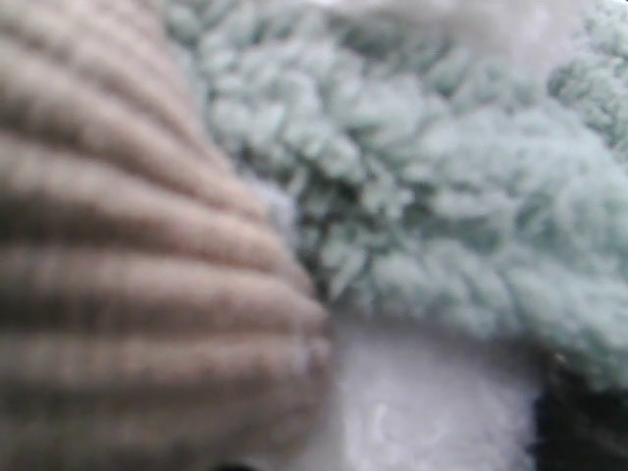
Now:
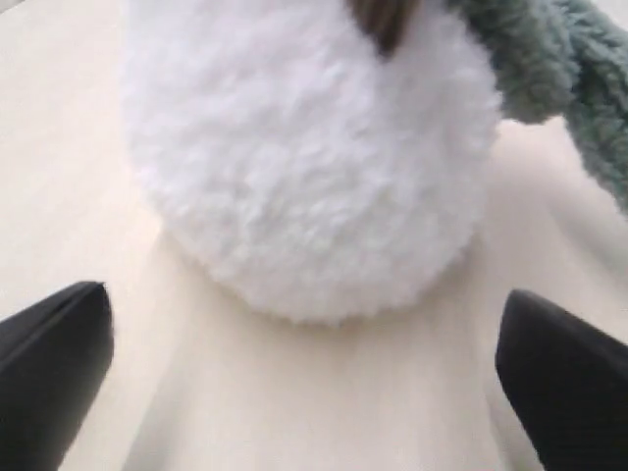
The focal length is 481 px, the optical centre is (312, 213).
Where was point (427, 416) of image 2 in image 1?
out of view
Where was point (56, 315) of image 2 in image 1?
on the gripper
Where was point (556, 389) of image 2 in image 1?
on the gripper
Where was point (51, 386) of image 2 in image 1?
out of view
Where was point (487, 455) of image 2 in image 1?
out of view
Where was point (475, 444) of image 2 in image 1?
out of view
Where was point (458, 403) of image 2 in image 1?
out of view
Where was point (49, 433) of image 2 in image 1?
on the gripper
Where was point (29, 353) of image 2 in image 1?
out of view
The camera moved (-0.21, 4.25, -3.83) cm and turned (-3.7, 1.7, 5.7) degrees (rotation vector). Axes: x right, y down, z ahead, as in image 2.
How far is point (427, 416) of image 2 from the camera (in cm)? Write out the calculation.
Same point in image 1: out of view, so can't triangulate
Depth ~ 13.9 cm
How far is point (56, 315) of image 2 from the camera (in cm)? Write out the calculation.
Same point in image 1: it moves with the camera, so can't triangulate
Depth ~ 8.5 cm
